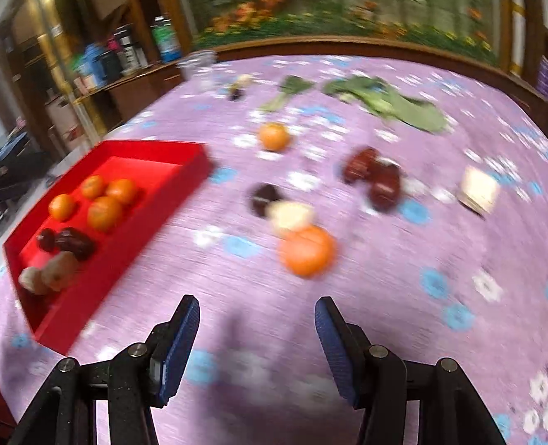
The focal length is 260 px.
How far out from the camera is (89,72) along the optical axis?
3.956ft

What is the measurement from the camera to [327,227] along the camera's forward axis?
18.7 cm

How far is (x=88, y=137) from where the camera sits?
1.719m

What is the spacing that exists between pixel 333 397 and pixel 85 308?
18.5cm

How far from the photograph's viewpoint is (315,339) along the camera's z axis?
0.437 feet

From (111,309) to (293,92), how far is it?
0.392m

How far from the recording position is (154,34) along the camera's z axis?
43.40 inches

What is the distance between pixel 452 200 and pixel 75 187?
47.9cm

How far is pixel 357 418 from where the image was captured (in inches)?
3.87

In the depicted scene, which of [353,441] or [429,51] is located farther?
[429,51]

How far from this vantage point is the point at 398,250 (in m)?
0.166

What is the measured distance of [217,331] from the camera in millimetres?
143

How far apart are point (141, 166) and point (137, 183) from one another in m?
0.040

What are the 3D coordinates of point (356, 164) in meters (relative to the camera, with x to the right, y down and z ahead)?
(0.071, -0.050, 0.205)

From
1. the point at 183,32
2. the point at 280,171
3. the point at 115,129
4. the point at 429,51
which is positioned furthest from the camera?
the point at 115,129

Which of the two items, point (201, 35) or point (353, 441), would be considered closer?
point (353, 441)

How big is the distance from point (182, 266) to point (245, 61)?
657 millimetres

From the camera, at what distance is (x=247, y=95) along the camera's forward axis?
407mm

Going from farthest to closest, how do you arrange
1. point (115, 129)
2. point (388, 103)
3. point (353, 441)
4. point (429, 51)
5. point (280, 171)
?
1. point (115, 129)
2. point (429, 51)
3. point (388, 103)
4. point (280, 171)
5. point (353, 441)

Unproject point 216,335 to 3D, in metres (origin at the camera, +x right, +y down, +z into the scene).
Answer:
(-0.034, 0.069, 0.141)

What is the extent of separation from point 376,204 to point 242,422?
17.1 cm

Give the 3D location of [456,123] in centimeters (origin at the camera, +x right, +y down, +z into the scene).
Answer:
(27.5, -15.1, 28.6)

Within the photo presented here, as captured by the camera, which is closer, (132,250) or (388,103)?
(132,250)
